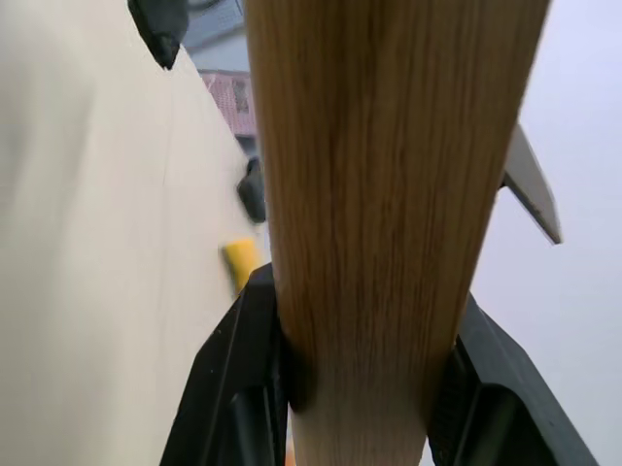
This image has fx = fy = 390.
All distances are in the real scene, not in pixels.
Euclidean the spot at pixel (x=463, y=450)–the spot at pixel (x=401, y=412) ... 11 mm.
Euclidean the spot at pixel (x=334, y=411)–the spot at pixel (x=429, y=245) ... 38 mm.
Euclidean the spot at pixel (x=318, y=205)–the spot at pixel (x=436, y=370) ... 36 mm.
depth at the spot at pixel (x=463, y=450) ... 64 mm.
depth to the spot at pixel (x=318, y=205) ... 52 mm.
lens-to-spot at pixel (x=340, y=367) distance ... 64 mm.
